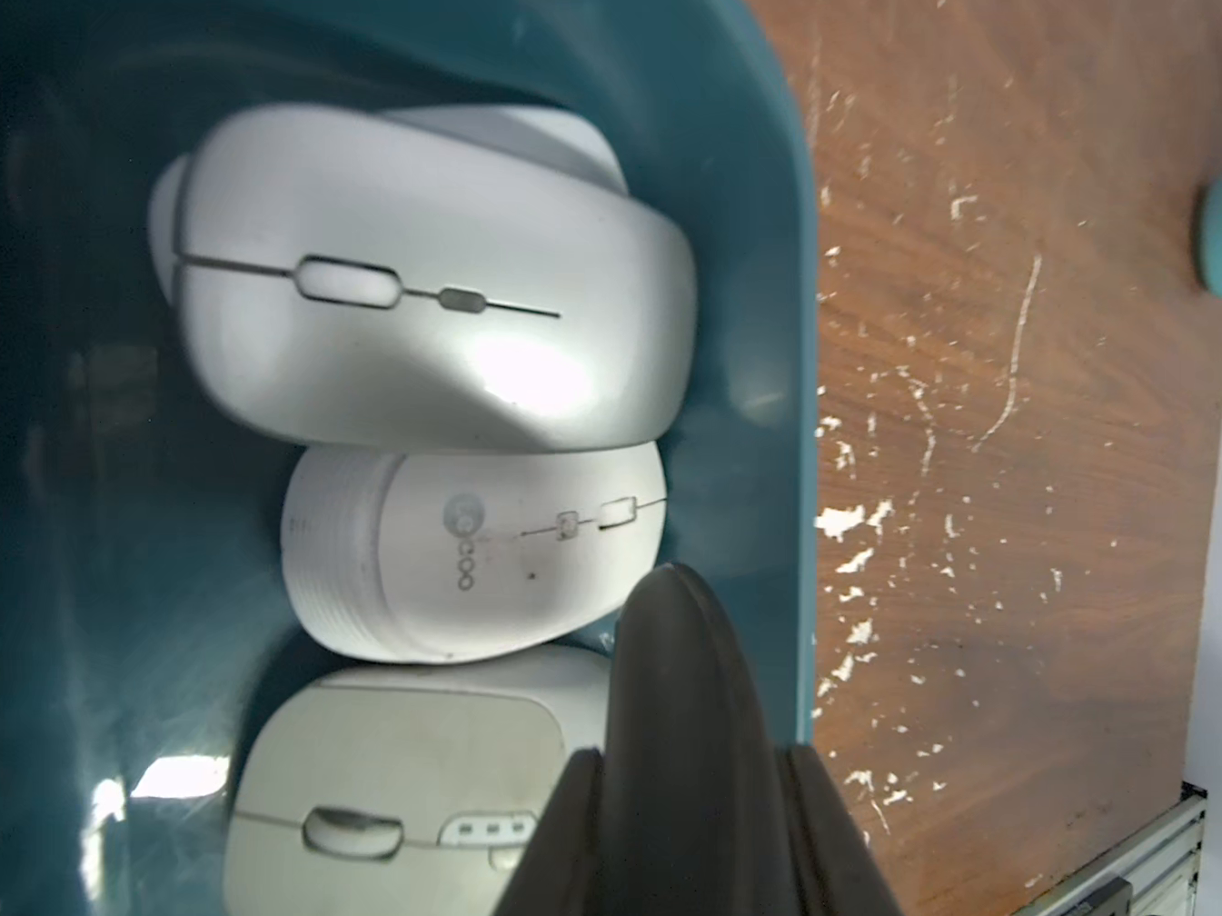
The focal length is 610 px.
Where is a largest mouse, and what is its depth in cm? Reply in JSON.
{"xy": [421, 292], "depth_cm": 11.3}
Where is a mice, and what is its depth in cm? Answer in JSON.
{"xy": [459, 546], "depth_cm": 13.2}
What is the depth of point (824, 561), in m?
0.26
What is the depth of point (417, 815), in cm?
12.8
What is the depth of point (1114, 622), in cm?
45.2
